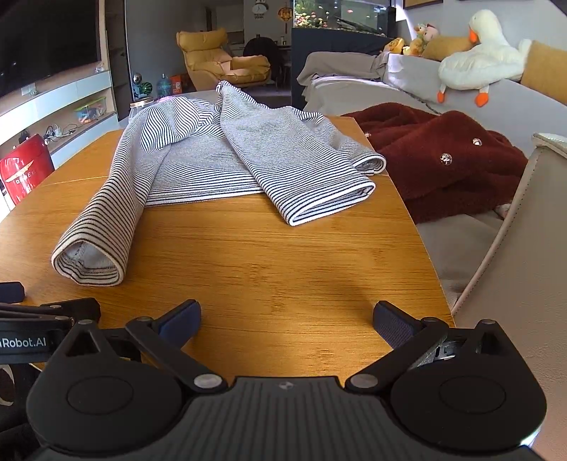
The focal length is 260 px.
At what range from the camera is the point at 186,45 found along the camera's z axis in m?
2.103

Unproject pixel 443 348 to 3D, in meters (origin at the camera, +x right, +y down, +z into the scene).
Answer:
(0.057, 0.041, 0.074)

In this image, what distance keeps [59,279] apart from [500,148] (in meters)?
0.643

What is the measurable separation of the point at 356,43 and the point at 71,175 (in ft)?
8.034

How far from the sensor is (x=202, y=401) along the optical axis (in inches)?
1.84

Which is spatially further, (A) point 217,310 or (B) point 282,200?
(B) point 282,200

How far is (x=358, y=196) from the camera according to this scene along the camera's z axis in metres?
0.242

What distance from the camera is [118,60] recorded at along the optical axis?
2.168m

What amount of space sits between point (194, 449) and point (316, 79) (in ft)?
6.824

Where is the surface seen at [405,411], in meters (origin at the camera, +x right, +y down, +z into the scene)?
(0.026, 0.037, 0.041)

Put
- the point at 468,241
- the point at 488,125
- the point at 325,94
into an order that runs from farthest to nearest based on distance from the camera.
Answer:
the point at 325,94
the point at 488,125
the point at 468,241

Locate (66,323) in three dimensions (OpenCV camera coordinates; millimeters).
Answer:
(-122, 50, 105)

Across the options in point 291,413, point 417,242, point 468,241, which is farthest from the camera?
point 468,241

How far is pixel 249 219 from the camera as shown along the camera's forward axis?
0.229 m

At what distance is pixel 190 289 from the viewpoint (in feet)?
0.555

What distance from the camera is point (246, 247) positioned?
20.3cm

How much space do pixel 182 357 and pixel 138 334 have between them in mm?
22

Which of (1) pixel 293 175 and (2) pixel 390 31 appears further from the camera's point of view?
(2) pixel 390 31

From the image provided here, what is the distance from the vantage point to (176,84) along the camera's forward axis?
3.881 m

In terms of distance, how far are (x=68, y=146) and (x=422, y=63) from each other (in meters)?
2.813

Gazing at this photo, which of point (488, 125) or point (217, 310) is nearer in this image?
point (217, 310)

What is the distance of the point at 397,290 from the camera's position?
0.547 feet
